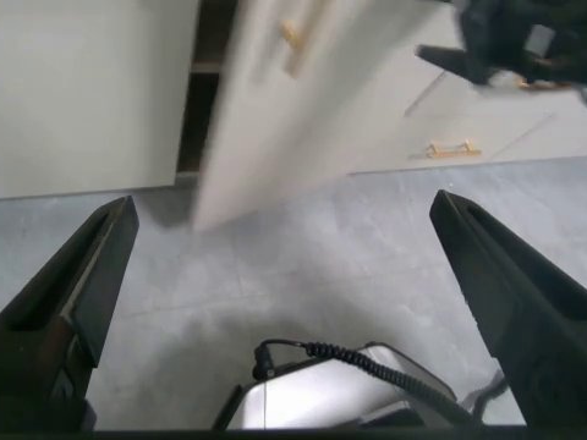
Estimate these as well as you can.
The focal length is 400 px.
The floor seen at (x=357, y=281) appears at a camera distance of ninety-three centimetres.
From the lens, pixel (x=18, y=267) is about sixty-eight centimetres away.
Taking depth into account, the floor seen at (x=357, y=281) and pixel (x=465, y=333) are twenty-nine centimetres apart.
Measured from the camera, pixel (x=354, y=260) is ninety-five centimetres away.
The distance from pixel (x=346, y=328) to pixel (x=49, y=247) is sixty-three centimetres.
